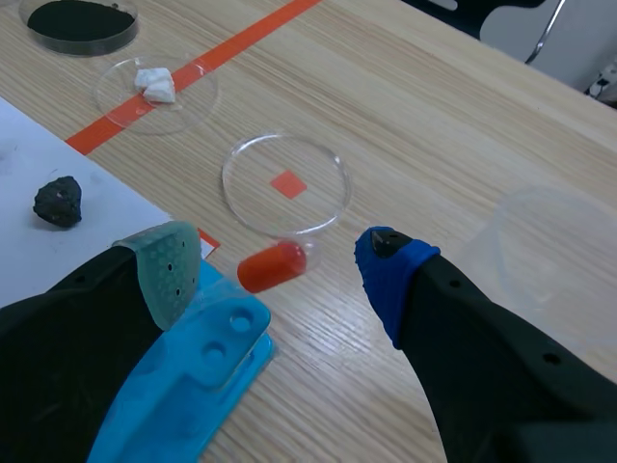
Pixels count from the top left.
Is it the case that the surface at (394, 24) lies farther from the camera than the red bulb at (272, 267)? Reply YES or NO. YES
Is it the case that the surface at (69, 387) lies farther from the camera than the surface at (251, 404)? Reply YES or NO. NO
Is it the case that the surface at (208, 174) lies farther from the camera than the surface at (443, 269)? Reply YES or NO. YES
